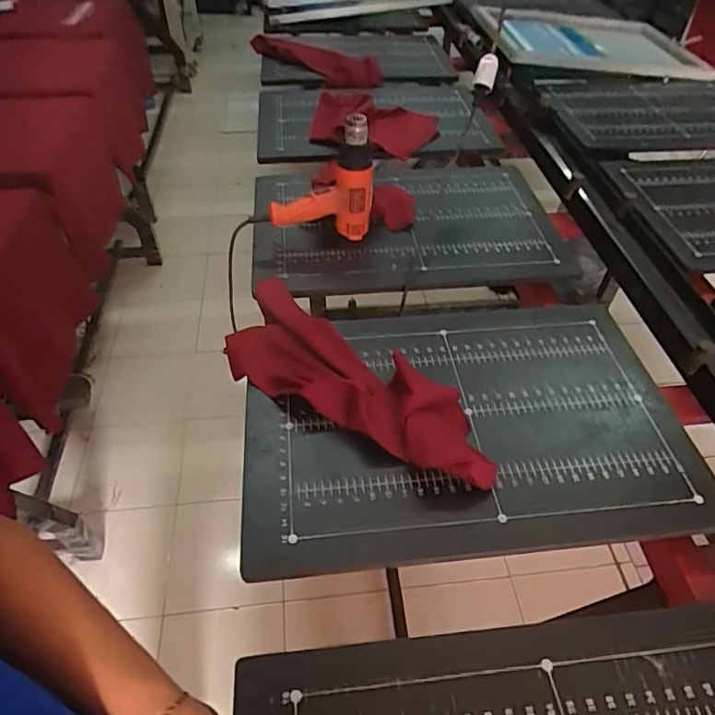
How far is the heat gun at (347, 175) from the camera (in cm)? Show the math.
Edges: (352, 113), (352, 241)
True size ≈ 22.8 cm
Apparent size = 241 - 113 = 128 px
Focal length ≈ 520 px
Distance = focal length · true size / apparent size = 520 · 22.8 / 128 = 92.6 cm
